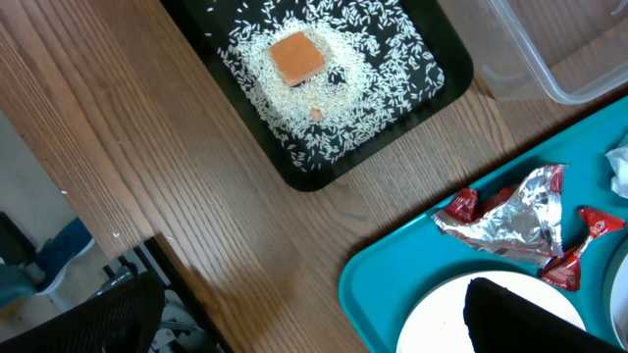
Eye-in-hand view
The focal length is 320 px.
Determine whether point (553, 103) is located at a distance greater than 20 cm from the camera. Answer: yes
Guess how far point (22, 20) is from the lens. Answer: roughly 31.3 cm
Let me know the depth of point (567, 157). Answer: roughly 30.4 cm
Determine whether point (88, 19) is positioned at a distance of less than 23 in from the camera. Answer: yes
